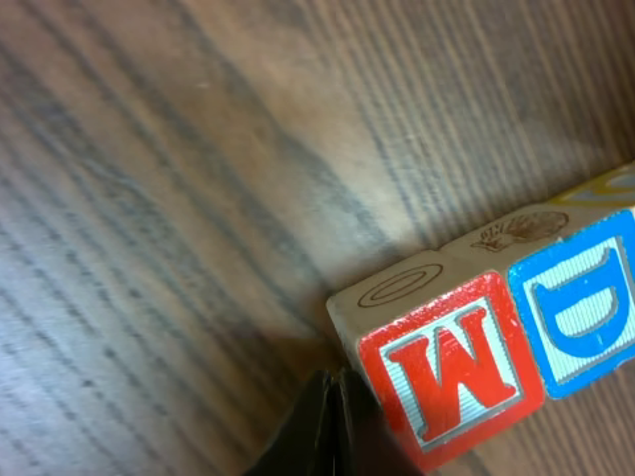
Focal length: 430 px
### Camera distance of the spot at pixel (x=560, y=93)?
Around 107 millimetres.

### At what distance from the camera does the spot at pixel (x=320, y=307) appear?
About 104 millimetres.

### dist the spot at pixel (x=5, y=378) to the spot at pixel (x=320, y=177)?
~82 millimetres

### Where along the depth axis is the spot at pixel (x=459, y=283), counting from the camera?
It's 82 millimetres away.

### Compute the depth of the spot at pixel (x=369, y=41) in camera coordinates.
99 millimetres or so.

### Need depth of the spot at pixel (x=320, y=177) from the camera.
Looks like 101 millimetres.

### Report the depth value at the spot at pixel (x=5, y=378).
Estimated at 95 millimetres.

